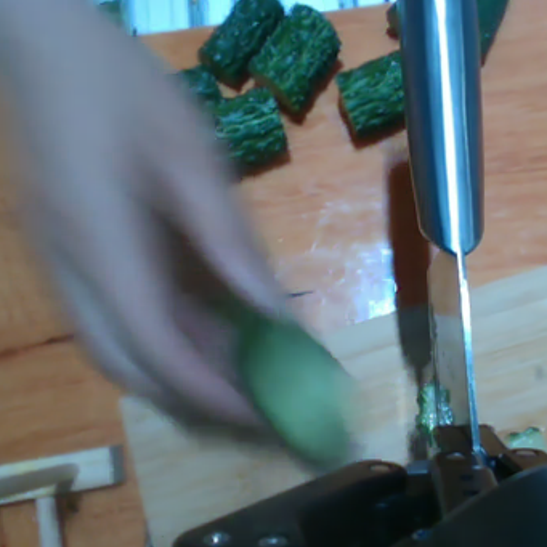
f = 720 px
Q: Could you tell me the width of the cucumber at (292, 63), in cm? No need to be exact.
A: 4 cm, roughly.
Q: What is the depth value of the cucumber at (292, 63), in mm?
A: 390 mm or so.
